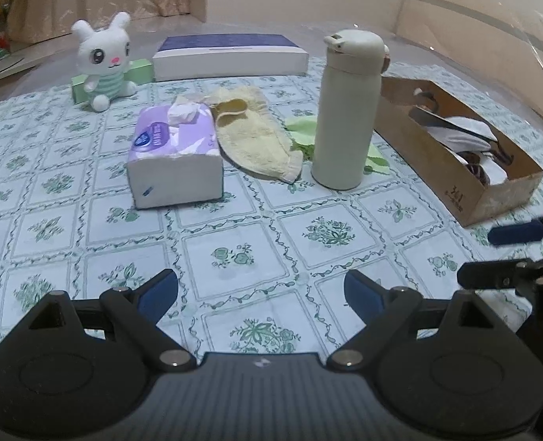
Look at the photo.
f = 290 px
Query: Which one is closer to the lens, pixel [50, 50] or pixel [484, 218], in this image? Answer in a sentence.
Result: The closer one is pixel [484, 218].
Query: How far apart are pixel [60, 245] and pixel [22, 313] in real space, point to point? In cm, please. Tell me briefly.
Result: 8.6 centimeters or so.
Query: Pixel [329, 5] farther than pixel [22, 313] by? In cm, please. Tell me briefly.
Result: Estimated 108.3 centimeters.
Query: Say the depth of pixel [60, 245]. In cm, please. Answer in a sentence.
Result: I'd say 24.6 centimeters.
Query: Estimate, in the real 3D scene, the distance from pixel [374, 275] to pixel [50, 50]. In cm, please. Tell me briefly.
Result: Estimated: 173.9 centimeters.
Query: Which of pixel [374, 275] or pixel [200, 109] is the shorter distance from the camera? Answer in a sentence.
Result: That would be pixel [374, 275].
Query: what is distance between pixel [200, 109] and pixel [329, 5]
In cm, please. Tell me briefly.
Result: 144.7 centimeters
